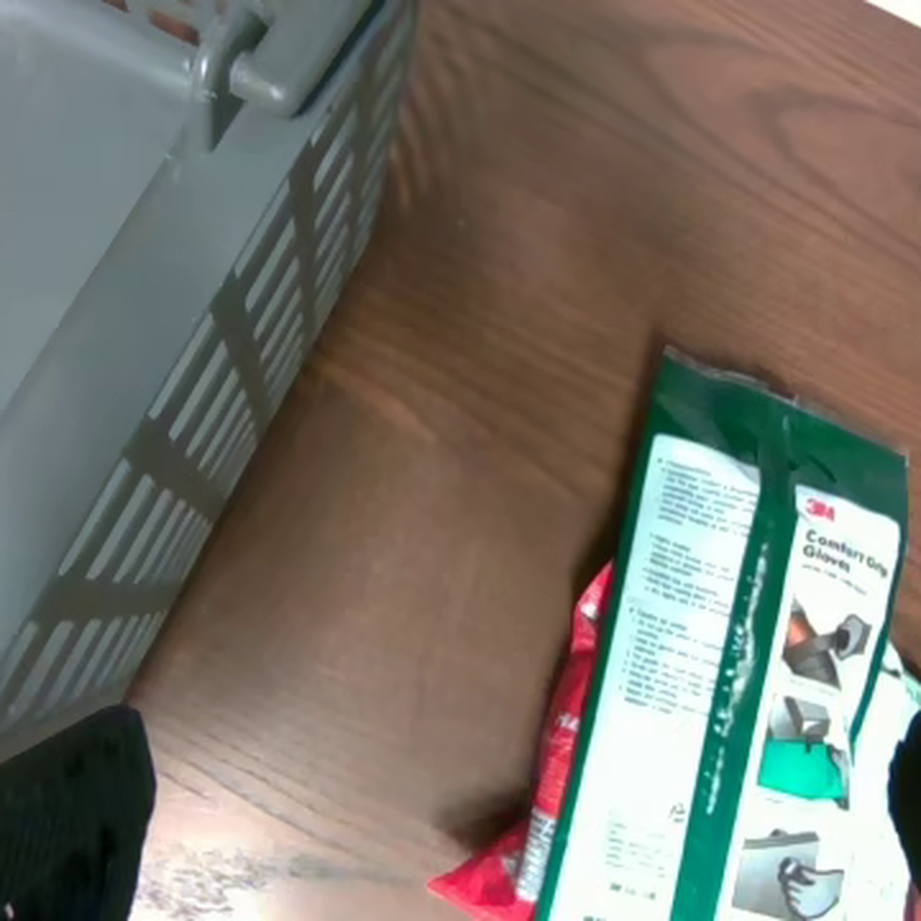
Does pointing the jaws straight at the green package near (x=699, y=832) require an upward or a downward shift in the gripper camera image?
Down.

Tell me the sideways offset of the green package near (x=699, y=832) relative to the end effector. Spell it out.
Seven centimetres to the right.

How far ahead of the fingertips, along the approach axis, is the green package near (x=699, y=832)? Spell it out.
Sixteen centimetres.

